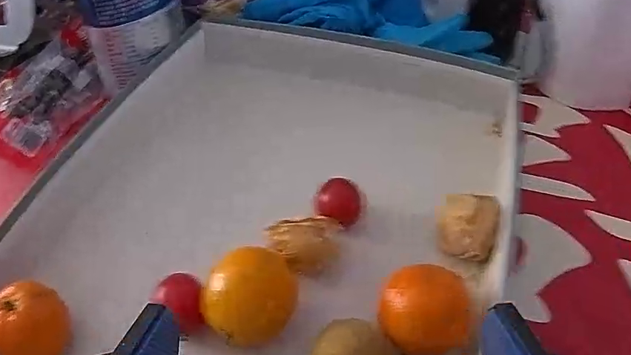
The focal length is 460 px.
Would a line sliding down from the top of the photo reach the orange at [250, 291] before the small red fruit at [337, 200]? no
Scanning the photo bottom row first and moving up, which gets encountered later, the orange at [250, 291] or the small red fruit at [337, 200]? the small red fruit
